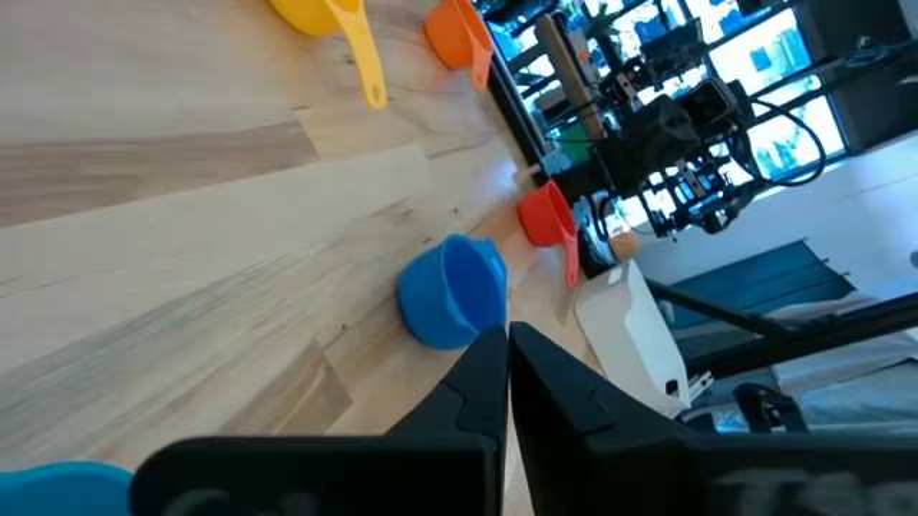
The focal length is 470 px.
The along-axis distance from the fingertips to the blue cup at (448, 291) works out to 17 cm.
The horizontal offset in the image from the tool tip to the blue cup at (448, 291) is 2 cm left.
